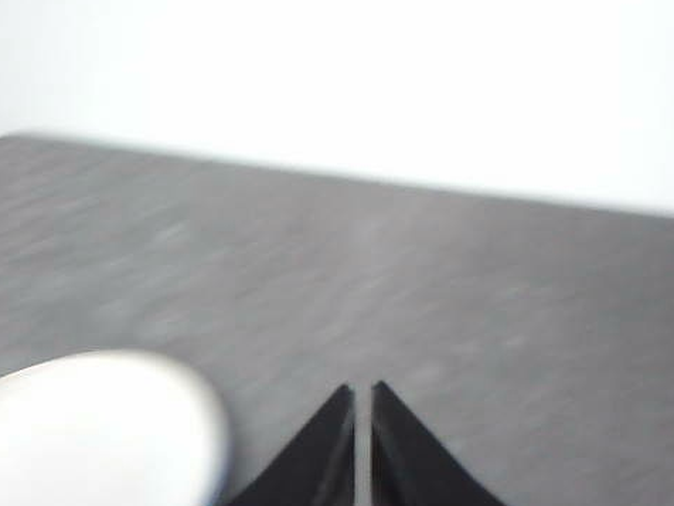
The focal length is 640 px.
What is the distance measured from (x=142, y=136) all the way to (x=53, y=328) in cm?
41.3

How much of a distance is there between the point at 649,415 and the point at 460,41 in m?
0.438

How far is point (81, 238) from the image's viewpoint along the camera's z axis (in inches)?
28.81

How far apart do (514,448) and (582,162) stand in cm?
40.1

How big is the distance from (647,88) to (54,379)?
0.631 m

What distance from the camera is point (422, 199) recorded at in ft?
2.589

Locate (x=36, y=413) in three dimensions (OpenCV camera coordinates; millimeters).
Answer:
(-224, 119, 486)

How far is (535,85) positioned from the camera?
70.6 centimetres

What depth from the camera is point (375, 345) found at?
1.842ft

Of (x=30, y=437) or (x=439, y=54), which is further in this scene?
(x=439, y=54)

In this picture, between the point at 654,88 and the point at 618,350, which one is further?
the point at 654,88

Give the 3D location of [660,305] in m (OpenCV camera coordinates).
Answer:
(0.304, 0.049, 0.593)

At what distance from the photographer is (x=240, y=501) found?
8.2cm

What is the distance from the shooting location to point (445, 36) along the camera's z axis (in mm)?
712

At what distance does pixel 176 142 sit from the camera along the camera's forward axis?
0.921 m

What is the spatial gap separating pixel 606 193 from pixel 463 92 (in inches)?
8.13

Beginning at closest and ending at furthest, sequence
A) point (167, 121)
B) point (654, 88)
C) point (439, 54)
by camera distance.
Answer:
point (654, 88) → point (439, 54) → point (167, 121)

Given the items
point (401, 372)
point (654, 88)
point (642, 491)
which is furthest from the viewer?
point (654, 88)

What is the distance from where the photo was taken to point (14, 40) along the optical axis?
913mm

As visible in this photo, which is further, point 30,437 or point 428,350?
point 428,350

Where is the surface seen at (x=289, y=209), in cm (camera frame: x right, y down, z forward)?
(-5.8, -5.4, 77.9)

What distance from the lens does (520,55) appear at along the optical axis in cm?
69.5

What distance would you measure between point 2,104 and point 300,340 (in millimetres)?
701
